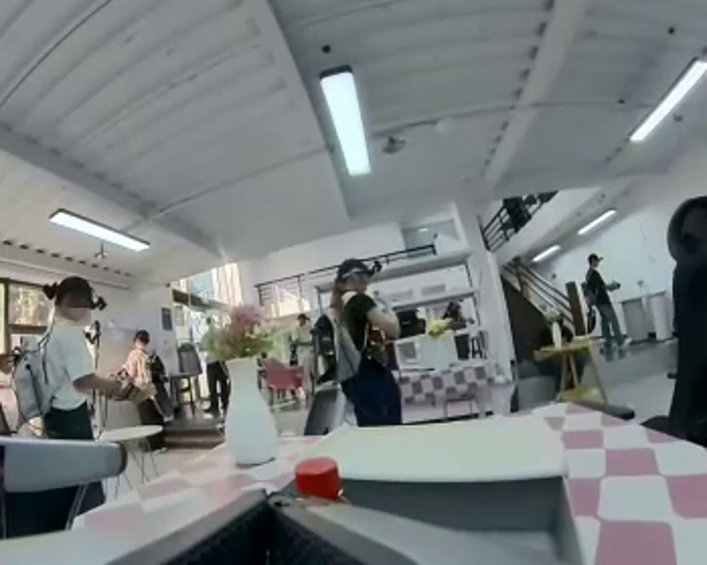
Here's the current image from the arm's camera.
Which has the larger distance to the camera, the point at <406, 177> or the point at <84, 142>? The point at <406, 177>.
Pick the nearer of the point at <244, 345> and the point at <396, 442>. The point at <396, 442>.
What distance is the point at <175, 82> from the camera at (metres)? 1.72 m.
